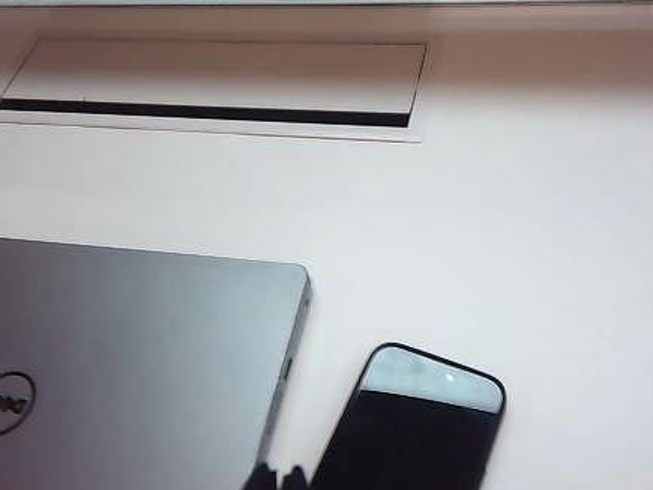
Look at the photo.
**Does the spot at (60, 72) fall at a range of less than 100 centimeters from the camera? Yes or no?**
Yes

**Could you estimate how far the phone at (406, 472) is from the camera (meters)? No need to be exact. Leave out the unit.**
0.35

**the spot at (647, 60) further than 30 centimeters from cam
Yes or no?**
Yes

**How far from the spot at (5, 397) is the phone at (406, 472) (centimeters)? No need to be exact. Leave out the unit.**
24

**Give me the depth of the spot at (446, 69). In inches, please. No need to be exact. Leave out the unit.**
21

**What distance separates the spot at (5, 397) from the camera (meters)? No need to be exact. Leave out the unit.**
0.42

